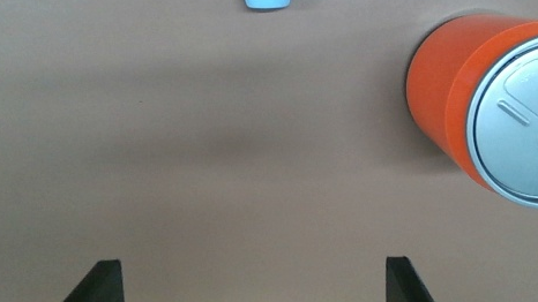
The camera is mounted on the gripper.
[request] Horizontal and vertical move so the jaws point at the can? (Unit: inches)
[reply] 9.3 inches to the right / 1.1 inches up
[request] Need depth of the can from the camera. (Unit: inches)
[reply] 15.7 inches
